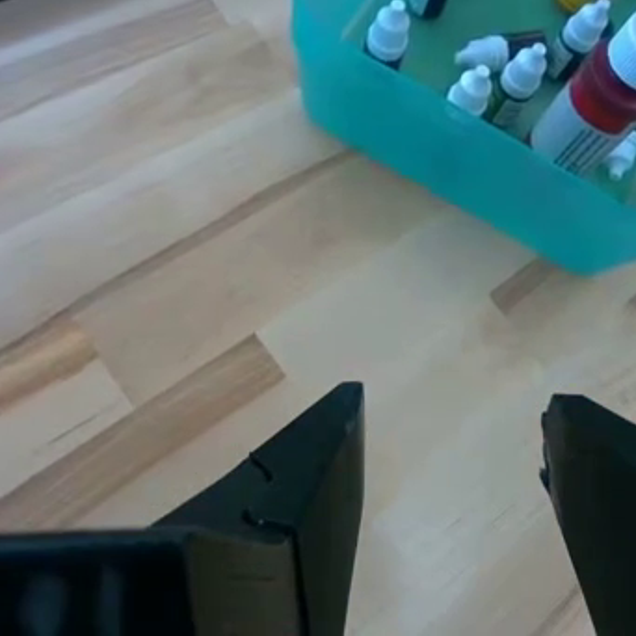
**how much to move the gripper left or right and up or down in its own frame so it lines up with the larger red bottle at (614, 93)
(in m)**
0.069 meters right and 0.054 meters up

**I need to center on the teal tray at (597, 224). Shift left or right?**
Right

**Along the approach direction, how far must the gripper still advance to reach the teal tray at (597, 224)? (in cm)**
14.4 centimeters

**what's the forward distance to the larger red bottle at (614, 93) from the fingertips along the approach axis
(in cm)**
14.8 centimeters

